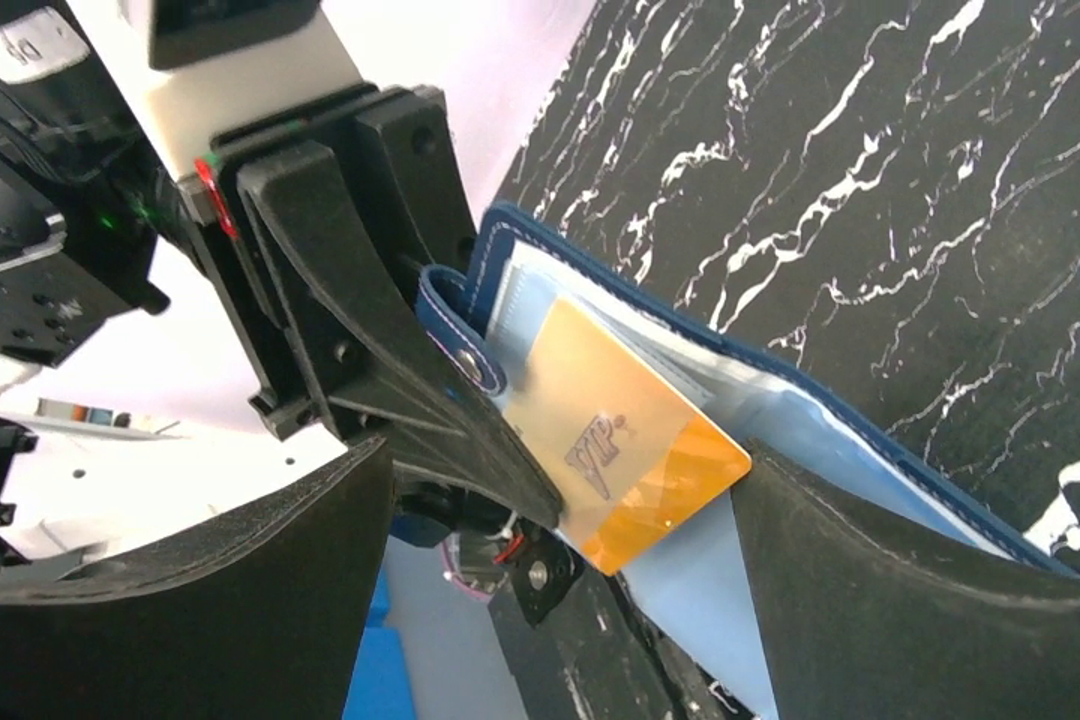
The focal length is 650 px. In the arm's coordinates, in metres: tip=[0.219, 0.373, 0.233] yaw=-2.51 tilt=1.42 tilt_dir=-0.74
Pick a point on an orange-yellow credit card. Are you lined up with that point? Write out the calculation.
Orange-yellow credit card: at (638, 450)
Spot straight below the gripper: (957, 544)
Offset right in the image: about 0.011 m, ignoring height (the point only appears left of the landing spot because of the viewpoint)
Offset up in the image: about 0.000 m
Image right, in the arm's axes = (cos(yaw), sin(yaw)) = (cos(-2.51), sin(-2.51)) = (-0.807, -0.590)
Image up, in the arm's axes = (-sin(yaw), cos(yaw)) = (0.590, -0.807)
Move = offset right * image right + offset up * image up = 0.011 * (-0.807, -0.590) + 0.000 * (0.590, -0.807) = (-0.009, -0.006) m
New position = tip + move = (0.219, 0.373) + (-0.009, -0.006) = (0.210, 0.367) m
Distance to move = sqrt((-0.009)^2 + (-0.006)^2) = 0.011 m
Lined up (within 0.02 m)? 0.011 < 0.02, so yes
